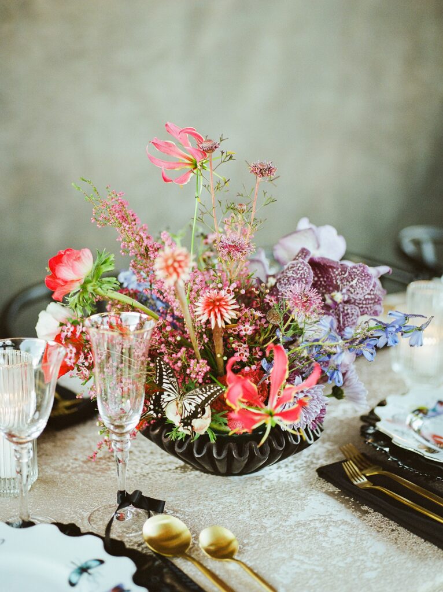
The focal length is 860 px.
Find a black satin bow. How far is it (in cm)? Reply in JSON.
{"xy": [136, 503], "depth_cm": 87.1}
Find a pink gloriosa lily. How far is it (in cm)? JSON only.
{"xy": [274, 398], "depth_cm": 80.2}
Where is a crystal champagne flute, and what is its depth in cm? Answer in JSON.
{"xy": [120, 398], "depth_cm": 82.8}
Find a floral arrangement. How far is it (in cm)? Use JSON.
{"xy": [229, 303], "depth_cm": 83.4}
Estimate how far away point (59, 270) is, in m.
0.85
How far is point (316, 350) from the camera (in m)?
0.91
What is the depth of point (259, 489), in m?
0.94
